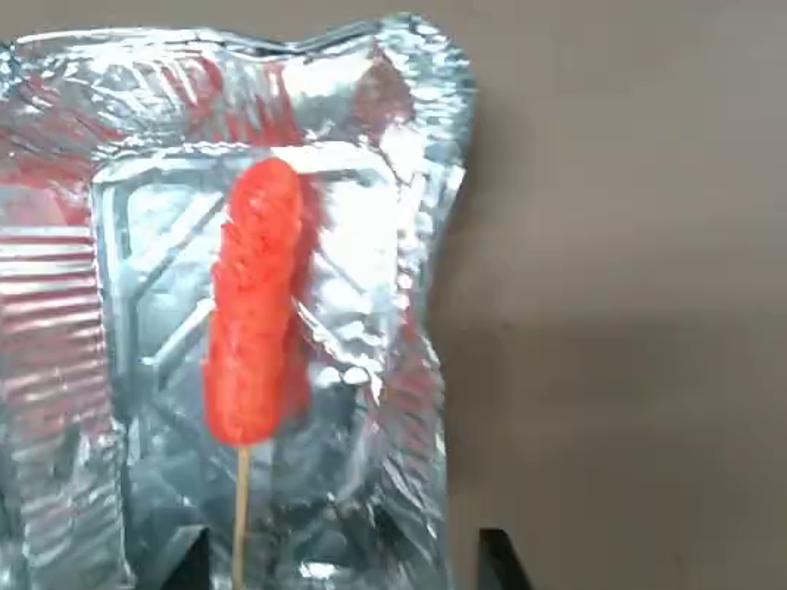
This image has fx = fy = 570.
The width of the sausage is 2.5 cm.
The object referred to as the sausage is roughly 9.8 cm long.
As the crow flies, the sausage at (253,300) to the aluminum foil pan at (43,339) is 7.2 cm.
